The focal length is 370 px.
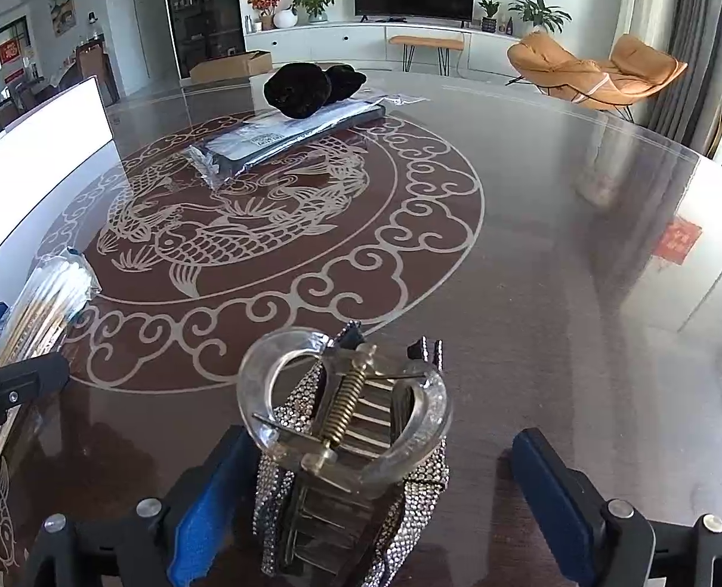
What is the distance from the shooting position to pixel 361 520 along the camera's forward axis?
88mm

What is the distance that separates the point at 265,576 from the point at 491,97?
0.471 metres

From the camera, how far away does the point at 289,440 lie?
77mm

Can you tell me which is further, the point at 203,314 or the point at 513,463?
the point at 203,314

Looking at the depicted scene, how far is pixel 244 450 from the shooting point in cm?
9.8

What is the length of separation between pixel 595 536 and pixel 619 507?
0.039 ft

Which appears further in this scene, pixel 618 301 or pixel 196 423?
pixel 618 301

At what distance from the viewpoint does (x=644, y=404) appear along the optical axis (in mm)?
115

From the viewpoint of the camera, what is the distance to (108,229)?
22.1cm

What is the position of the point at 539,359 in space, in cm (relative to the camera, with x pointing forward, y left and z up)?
(13.5, -7.2, -2.6)

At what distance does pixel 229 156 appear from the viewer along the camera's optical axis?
24.8 cm

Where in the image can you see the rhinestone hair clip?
[351,460]

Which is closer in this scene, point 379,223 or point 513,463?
point 513,463

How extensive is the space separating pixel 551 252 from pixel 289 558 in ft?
0.607

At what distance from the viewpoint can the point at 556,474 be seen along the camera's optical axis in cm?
7.9

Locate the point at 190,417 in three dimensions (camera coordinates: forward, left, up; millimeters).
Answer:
(124, 65, -45)

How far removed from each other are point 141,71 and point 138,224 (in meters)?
4.822

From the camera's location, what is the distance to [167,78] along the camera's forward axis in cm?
340.0
